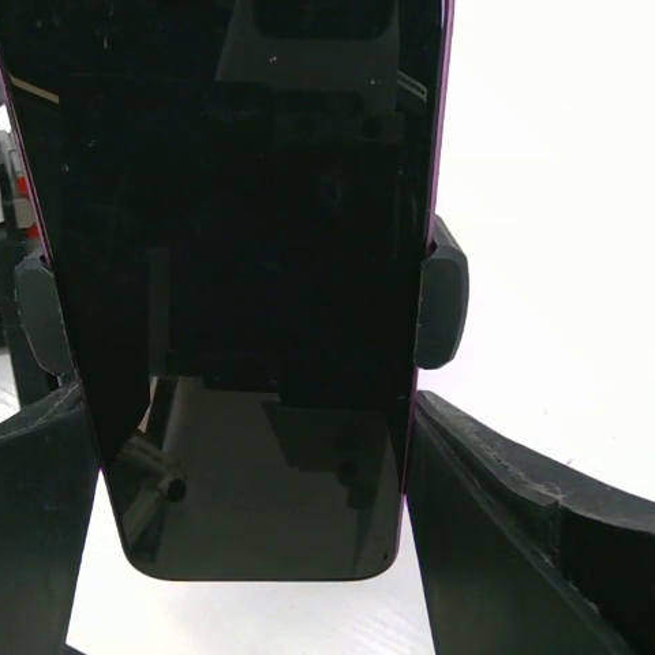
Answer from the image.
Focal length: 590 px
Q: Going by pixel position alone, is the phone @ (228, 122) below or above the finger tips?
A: Above.
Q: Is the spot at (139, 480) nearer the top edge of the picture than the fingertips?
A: No.
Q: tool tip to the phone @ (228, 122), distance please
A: 76 mm.
